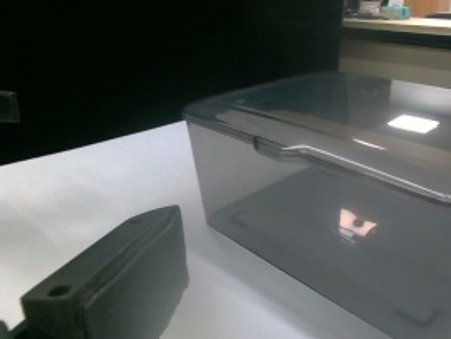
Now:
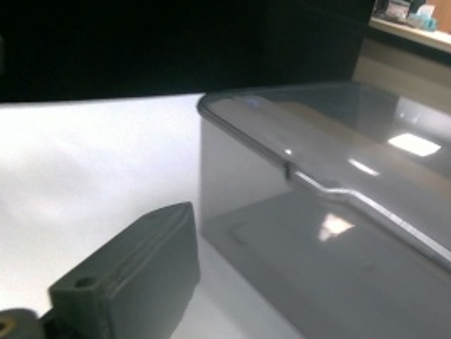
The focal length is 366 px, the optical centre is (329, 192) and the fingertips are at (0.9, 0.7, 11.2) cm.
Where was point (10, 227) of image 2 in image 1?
[51, 249]
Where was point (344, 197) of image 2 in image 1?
[301, 151]
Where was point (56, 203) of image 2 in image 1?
[84, 224]
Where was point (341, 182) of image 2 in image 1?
[301, 143]
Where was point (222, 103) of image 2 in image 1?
[202, 105]
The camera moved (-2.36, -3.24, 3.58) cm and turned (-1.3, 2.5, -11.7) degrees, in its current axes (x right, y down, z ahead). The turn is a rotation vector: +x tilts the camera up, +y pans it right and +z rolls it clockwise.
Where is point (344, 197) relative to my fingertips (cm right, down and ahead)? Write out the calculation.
In image 1: (301, 151)
Lens distortion: small
With the camera's turn undone = (301, 151) rotated by (1.3, -2.5, 11.7) degrees = (295, 136)
Shift in y = 136 - 197 = -61 px
Pixels from centre = 136 - 192 = -56 px
Depth = (focal length * move down - pixels from centre * move ahead) / shift = (366 * (-3.24) - (-56) * 3.58) / (-61) = (-1185.84 - (-200.48)) / (-61) = -985.36 / (-61) = 16.2 cm
Right of the camera = (x - centre x) * depth / focal length = (344 - 329) * 16.2 / 366 = 0.7 cm
Down from the camera = (y - centre y) * depth / focal length = (197 - 192) * 16.2 / 366 = 0.2 cm
From the fingertips = (right, down, depth) - fingertips = (0.7, 0.2, 16.2) - (0.9, 0.7, 11.2) = (-0.2, -0.5, 5.0) cm
If I closed now, would that point be between the fingertips? no
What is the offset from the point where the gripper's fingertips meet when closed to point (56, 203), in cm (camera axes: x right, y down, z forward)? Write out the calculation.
In image 1: (84, 224)
Lens distortion: small
With the camera's turn undone = (84, 224) rotated by (1.3, -2.5, 11.7) degrees = (60, 163)
Shift in y = 163 - 203 = -40 px
Pixels from centre = 163 - 192 = -29 px
Depth = (focal length * move down - pixels from centre * move ahead) / shift = (366 * (-3.24) - (-29) * 3.58) / (-40) = (-1185.84 - (-103.82)) / (-40) = -1082.02 / (-40) = 27.1 cm
Right of the camera ~ -20.5 cm
Down from the camera ~ 0.9 cm
From the fingertips = (right, down, depth) - fingertips = (-20.5, 0.9, 27.1) - (0.9, 0.7, 11.2) = (-21.4, 0.2, 15.9) cm
If I closed now, would that point be between the fingertips? no
